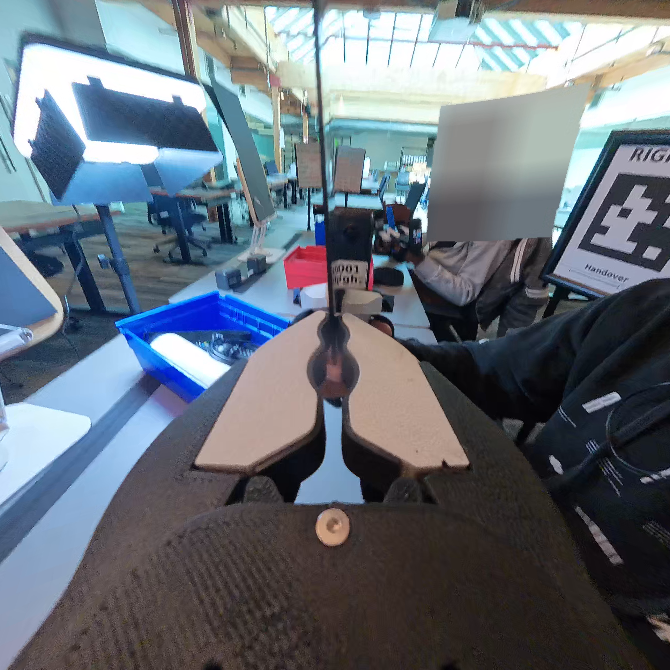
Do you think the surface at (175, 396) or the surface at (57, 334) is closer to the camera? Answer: the surface at (175, 396)
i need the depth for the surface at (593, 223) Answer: 61 centimetres
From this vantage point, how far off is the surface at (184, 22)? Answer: 391 centimetres
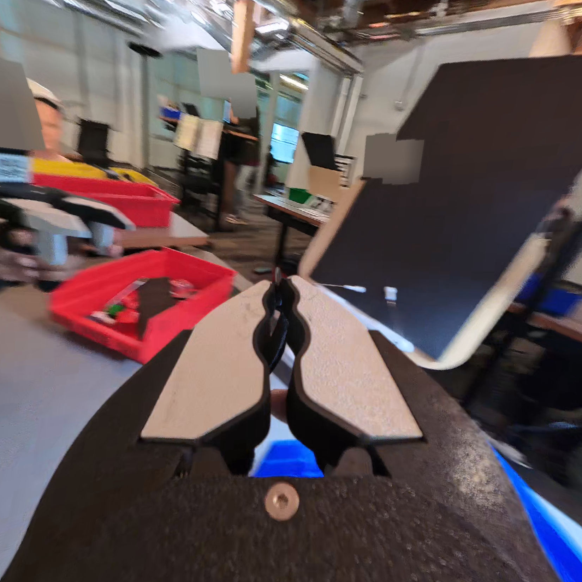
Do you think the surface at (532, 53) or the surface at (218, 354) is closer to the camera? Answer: the surface at (218, 354)
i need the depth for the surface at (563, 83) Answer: 41 centimetres
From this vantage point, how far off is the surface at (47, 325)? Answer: 52 centimetres
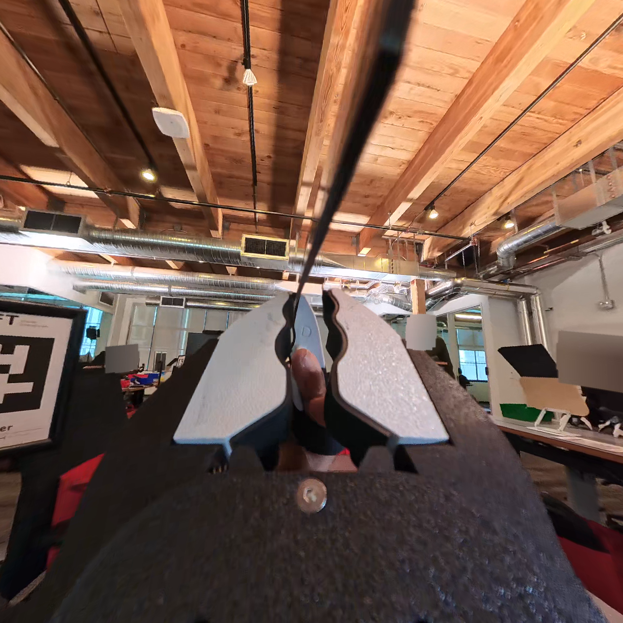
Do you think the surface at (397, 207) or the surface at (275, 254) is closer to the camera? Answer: the surface at (397, 207)
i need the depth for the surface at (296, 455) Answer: 16 centimetres
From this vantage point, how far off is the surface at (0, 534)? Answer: 163 centimetres
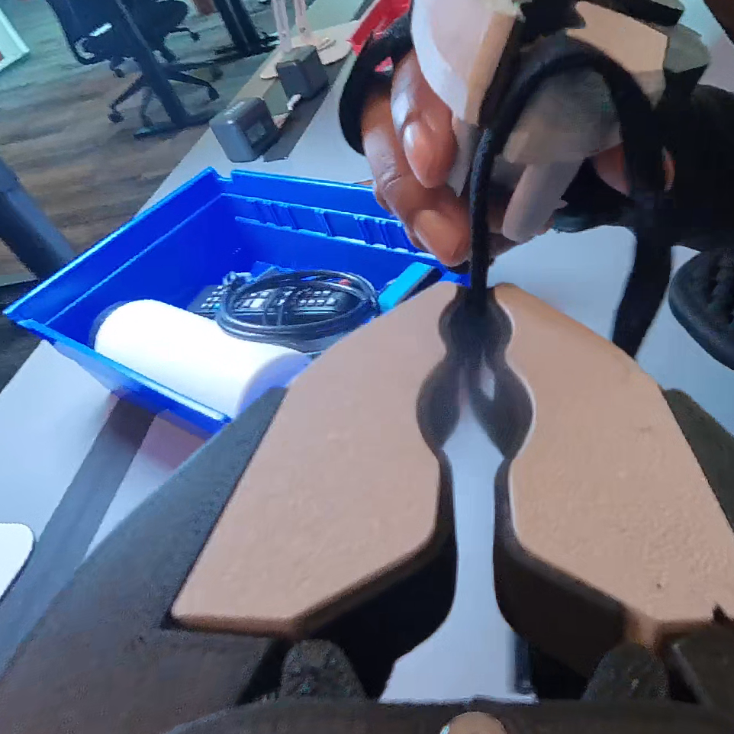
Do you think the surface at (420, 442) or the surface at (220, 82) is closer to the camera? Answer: the surface at (420, 442)
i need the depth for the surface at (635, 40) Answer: 14 centimetres
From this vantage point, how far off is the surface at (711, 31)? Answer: 69 centimetres
